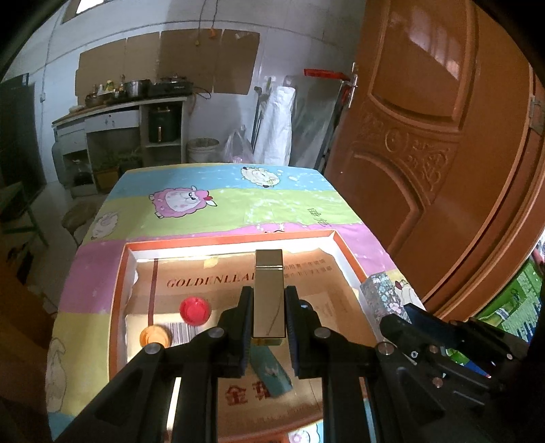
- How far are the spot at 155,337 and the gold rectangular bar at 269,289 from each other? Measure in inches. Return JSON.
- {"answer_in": 5.3}
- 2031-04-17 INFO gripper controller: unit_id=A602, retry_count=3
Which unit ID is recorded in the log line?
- A602
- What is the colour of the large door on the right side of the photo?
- Reddish brown
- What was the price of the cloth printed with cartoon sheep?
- The photo cannot show its price.
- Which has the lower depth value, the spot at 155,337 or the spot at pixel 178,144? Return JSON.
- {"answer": "spot at 155,337"}
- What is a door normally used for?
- A door is normally used to close off or give access to a room or building.
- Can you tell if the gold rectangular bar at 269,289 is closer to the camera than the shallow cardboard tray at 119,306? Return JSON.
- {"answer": true}
